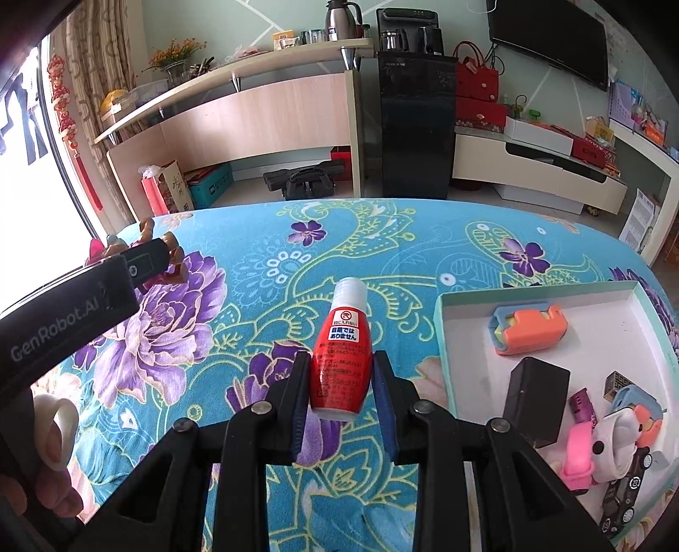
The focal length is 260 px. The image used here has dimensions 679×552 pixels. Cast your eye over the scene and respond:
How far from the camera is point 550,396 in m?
0.111

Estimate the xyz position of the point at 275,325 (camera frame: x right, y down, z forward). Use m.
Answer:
(-0.052, 0.027, 0.212)

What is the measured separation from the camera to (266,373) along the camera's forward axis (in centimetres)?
18.3

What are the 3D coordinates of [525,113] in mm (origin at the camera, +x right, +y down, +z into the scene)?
(1086, -1036, 939)

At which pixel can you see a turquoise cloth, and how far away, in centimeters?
(361, 255), 25.3 centimeters

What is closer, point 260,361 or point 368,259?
point 260,361

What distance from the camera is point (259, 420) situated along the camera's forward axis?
0.229 ft

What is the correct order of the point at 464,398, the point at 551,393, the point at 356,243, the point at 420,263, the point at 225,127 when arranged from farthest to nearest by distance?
the point at 225,127
the point at 356,243
the point at 420,263
the point at 464,398
the point at 551,393

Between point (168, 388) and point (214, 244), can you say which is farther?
point (214, 244)

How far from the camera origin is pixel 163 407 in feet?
0.530

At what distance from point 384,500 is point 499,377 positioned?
11.6 centimetres

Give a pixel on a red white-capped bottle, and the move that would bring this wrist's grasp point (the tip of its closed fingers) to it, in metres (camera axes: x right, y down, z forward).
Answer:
(340,361), offset (0.000, -0.008, -0.023)

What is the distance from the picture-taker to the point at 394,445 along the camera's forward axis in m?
0.066

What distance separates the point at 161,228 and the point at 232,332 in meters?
0.299

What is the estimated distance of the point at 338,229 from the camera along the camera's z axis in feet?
0.925

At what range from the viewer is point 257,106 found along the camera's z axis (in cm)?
103.6

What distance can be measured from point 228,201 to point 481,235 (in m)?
1.436

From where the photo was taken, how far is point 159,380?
18.0 cm

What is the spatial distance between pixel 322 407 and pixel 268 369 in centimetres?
10.2
